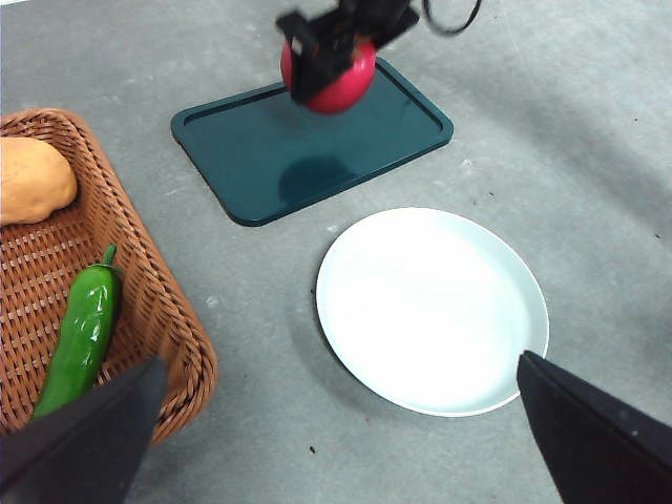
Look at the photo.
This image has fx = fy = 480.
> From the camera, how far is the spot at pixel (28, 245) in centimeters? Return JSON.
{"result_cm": 37.3}
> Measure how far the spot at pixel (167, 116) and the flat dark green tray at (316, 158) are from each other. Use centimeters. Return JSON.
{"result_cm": 16.1}
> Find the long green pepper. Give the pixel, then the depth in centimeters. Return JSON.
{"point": [79, 327], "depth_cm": 31.0}
